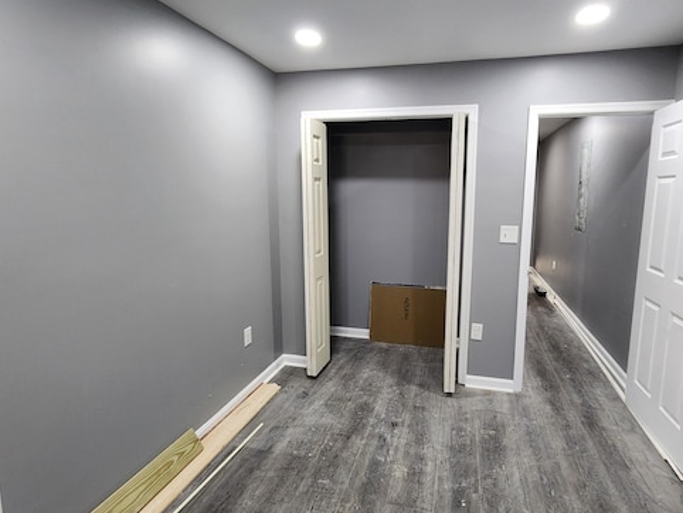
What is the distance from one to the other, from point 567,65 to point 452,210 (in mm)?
1181

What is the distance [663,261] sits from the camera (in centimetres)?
193

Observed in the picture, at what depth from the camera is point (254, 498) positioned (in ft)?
6.10

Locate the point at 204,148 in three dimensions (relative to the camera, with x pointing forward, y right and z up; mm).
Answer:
(2157, -766, 627)

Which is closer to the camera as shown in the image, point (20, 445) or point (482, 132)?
point (20, 445)

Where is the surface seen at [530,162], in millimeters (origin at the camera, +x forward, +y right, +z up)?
(2357, 1290, 643)

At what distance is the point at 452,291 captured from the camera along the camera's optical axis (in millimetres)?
2557

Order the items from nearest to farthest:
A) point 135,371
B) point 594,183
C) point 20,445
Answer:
1. point 20,445
2. point 135,371
3. point 594,183

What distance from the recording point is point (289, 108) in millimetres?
2845

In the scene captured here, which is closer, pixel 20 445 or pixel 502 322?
pixel 20 445

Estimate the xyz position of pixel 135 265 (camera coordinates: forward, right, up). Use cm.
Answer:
(179, -93, -3)

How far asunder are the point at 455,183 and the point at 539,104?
0.77 meters

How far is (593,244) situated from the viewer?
338 centimetres

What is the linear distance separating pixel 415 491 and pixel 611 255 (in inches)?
99.4

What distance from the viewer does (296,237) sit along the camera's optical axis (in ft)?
9.94

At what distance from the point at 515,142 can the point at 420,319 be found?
1.80 metres

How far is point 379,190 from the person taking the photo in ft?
11.3

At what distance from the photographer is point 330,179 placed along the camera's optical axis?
11.6ft

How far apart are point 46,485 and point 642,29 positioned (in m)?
3.43

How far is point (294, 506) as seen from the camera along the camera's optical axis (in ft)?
5.88

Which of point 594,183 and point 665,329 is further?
point 594,183

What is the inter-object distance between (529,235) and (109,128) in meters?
2.45

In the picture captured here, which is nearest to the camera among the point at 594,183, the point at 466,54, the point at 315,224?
the point at 466,54
